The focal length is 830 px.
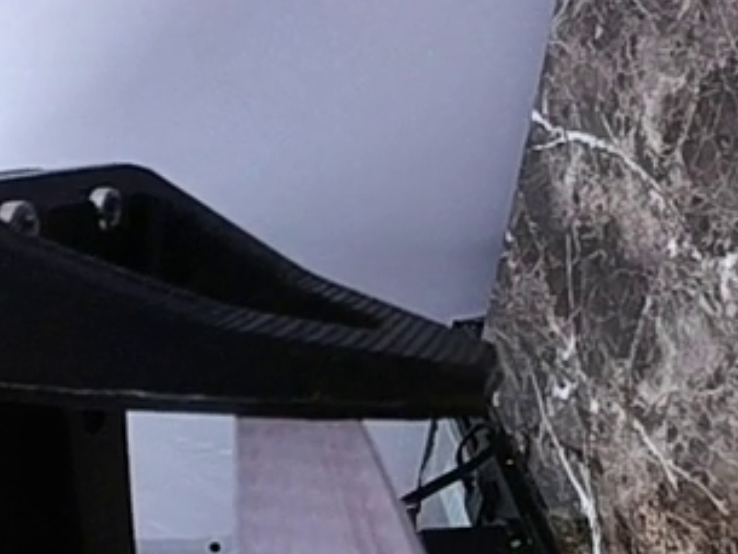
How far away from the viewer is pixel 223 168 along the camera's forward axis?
1.770ft

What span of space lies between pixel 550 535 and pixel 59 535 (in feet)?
1.208

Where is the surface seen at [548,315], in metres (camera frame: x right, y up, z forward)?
(0.104, -0.022, 0.475)

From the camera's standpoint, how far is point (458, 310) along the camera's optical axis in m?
0.618

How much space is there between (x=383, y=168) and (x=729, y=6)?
0.943 ft

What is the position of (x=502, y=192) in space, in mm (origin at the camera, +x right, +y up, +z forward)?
(93, 60, 576)

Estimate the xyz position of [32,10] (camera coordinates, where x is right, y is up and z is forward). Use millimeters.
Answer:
(-209, 167, 471)

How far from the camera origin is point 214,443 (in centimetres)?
63.1

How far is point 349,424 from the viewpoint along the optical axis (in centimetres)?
9.2

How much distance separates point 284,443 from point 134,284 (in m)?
0.025

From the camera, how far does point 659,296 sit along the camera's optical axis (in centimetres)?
35.9

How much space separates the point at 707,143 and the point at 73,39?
374 millimetres

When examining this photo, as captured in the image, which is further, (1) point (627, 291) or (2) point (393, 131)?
(2) point (393, 131)

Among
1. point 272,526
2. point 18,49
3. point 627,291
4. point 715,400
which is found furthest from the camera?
point 18,49

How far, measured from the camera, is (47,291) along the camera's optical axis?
8.8 centimetres

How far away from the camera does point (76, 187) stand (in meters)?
0.117

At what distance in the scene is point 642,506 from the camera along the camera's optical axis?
0.360m

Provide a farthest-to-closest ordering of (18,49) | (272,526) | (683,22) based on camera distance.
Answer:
(18,49)
(683,22)
(272,526)

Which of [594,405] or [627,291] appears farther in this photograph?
[594,405]

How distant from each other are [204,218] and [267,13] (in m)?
0.399

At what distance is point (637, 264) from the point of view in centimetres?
37.7

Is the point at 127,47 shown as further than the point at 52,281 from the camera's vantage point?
Yes

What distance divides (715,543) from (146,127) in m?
0.411
